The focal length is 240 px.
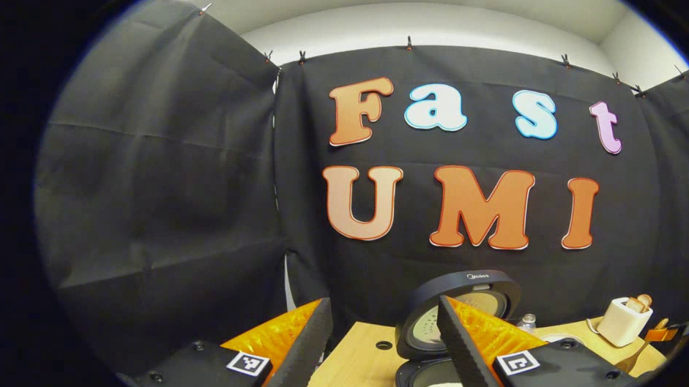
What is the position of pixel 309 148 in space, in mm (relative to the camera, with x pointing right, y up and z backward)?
(-156, 220, -996)

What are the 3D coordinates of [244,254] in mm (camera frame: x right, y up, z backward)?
(-367, -240, -769)

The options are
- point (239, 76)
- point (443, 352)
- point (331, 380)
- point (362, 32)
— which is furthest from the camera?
point (362, 32)

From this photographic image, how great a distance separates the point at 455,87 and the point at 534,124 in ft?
1.138

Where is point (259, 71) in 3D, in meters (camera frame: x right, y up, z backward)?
(-0.418, 0.644, -0.907)

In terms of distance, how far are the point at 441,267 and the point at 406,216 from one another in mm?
244

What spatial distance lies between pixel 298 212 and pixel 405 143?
543 millimetres

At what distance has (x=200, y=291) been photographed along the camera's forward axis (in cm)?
54.9

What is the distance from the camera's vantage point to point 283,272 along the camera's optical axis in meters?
0.967

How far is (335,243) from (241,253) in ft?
1.254

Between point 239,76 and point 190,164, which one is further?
point 239,76

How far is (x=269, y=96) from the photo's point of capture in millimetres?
1001

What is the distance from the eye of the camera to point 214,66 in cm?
64.9

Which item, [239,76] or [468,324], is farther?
[239,76]

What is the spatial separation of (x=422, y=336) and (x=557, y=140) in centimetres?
87.3

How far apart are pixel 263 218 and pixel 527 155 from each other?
1.044 meters

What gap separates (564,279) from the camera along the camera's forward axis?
1.725 ft

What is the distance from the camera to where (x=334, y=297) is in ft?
3.234

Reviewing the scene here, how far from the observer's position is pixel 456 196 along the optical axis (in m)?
0.724

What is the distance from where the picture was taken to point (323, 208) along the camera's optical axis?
3.175 ft

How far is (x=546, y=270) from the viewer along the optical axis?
1.863 ft

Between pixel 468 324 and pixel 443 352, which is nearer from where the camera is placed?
pixel 468 324

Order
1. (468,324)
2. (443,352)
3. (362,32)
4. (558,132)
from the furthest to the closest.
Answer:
(362,32) > (558,132) > (443,352) > (468,324)
